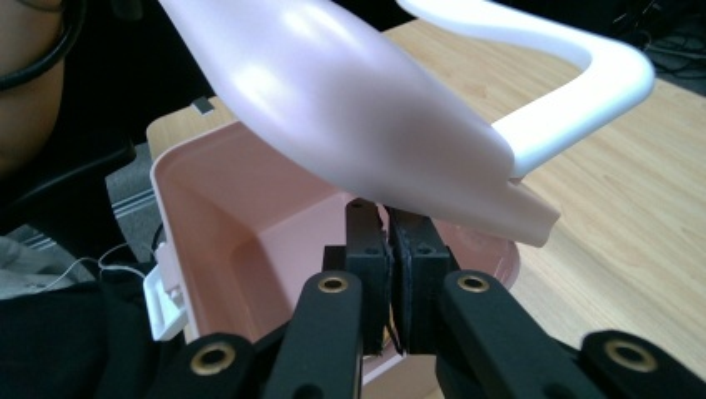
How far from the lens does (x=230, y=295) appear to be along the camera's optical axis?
0.300m

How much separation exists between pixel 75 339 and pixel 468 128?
34.1cm

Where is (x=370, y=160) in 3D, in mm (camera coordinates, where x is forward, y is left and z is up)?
(78, -4, 8)

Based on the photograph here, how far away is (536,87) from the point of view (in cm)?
46.3

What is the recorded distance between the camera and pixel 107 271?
0.389 metres

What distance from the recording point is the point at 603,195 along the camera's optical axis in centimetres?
34.2

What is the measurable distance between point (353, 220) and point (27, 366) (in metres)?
0.301

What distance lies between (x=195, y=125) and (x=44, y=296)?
27.7 centimetres

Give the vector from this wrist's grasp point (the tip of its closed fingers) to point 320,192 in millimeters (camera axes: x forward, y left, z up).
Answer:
(257, 41, 14)

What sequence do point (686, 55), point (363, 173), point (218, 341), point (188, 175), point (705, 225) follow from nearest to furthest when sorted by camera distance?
point (218, 341), point (363, 173), point (188, 175), point (705, 225), point (686, 55)

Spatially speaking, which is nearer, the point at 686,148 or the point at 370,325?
the point at 370,325

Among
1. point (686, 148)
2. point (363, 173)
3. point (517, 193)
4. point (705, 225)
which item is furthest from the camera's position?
point (686, 148)

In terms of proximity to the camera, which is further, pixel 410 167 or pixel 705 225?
pixel 705 225

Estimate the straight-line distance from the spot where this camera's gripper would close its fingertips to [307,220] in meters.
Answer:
0.258

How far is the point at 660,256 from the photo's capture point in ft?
0.964

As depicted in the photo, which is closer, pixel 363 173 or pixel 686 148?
pixel 363 173

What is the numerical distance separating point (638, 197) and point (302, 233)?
0.318 meters

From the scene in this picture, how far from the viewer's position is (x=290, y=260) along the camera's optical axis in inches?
13.22

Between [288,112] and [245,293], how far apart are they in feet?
0.908

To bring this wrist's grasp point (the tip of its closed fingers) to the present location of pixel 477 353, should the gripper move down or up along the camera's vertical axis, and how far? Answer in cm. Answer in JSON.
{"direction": "down", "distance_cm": 1.7}

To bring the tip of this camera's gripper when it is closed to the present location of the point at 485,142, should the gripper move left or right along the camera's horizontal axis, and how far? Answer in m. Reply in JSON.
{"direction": "right", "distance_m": 0.023}

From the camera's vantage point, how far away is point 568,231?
32.0cm

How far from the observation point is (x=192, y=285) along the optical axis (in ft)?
0.648

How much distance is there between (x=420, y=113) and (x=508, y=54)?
0.533 meters

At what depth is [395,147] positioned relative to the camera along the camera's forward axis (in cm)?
7.8

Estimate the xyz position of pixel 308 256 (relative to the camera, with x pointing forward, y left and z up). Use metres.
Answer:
(0.336, 0.040, -0.054)

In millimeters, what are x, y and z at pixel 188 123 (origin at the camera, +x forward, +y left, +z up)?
(509, 230, 106)
